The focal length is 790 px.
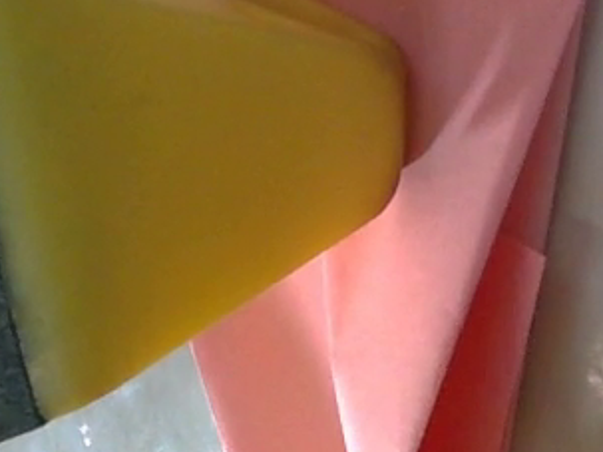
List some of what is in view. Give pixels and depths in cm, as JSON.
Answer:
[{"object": "layered paper", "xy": [416, 26], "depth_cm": 7.9}]

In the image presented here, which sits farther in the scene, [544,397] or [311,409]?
[311,409]

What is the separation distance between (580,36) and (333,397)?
0.181 feet

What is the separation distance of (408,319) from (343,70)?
0.028 m

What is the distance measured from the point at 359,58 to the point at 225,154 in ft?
0.054

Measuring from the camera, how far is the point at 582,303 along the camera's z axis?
69mm

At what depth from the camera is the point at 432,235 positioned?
8.0 centimetres

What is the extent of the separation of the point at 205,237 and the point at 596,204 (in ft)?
0.110

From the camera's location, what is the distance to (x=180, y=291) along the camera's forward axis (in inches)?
2.57

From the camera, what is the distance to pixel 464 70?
0.245ft

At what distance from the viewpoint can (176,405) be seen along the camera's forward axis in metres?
0.146

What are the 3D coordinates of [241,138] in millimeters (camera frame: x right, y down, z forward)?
(-5, -7, 65)

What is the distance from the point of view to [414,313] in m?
0.083

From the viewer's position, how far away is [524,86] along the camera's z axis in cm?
6.9

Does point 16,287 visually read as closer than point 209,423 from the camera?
Yes

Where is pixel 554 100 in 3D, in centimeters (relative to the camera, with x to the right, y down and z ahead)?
(2.2, -1.1, 6.8)

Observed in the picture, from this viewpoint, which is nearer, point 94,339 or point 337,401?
point 94,339

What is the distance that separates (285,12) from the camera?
7.3 cm
